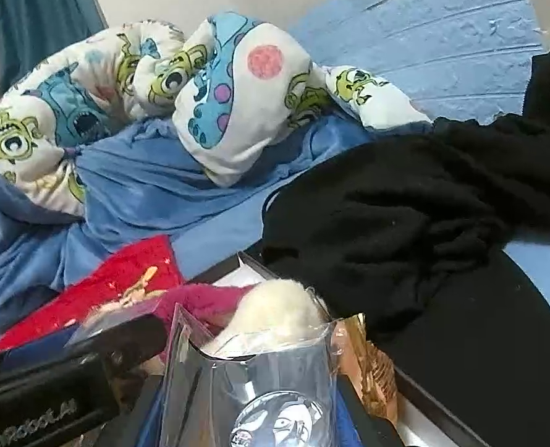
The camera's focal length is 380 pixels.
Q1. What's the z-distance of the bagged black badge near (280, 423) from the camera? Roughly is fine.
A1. 9 cm

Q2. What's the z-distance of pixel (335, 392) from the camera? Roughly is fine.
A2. 10 cm

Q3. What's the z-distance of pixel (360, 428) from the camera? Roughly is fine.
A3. 8 cm

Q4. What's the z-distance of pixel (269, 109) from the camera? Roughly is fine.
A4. 76 cm

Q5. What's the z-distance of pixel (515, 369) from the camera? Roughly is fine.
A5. 16 cm

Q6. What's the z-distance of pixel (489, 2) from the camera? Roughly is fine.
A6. 48 cm

